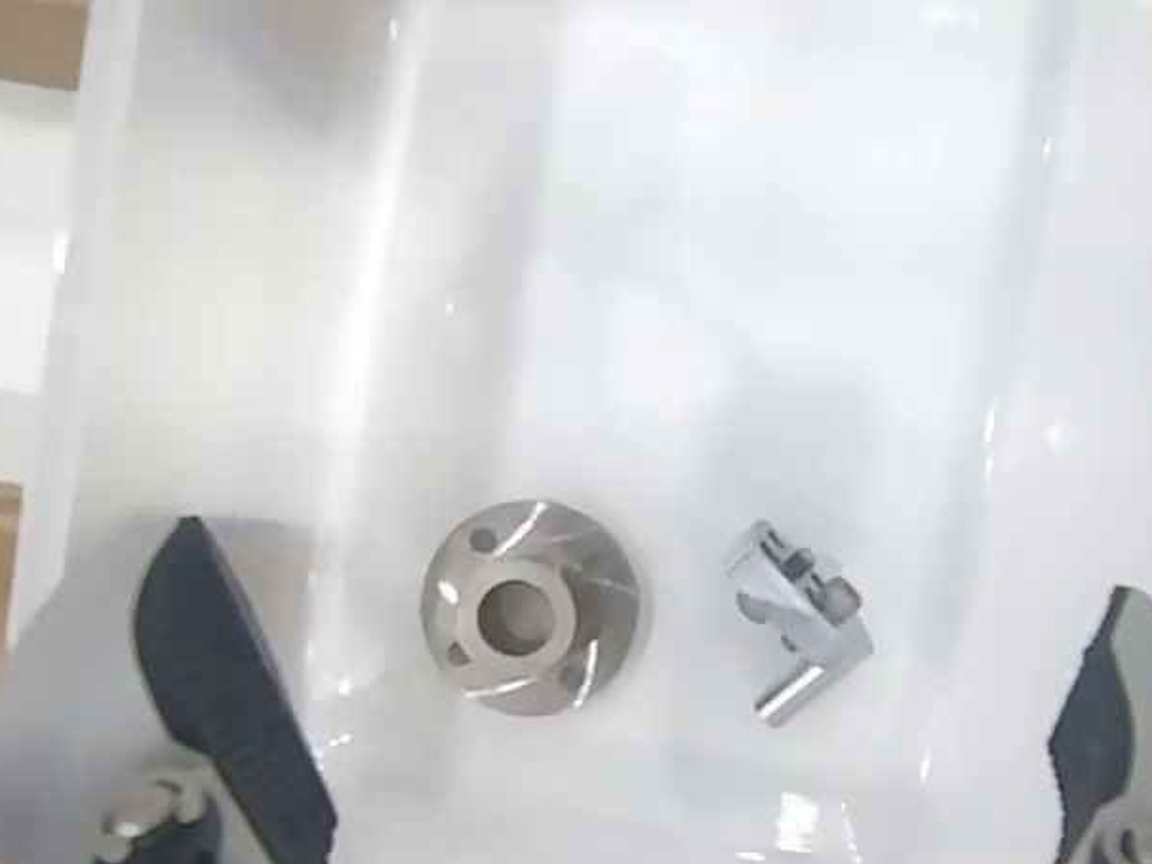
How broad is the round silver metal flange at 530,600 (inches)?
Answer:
2.2 inches
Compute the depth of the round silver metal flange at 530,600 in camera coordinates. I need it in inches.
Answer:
9.0 inches
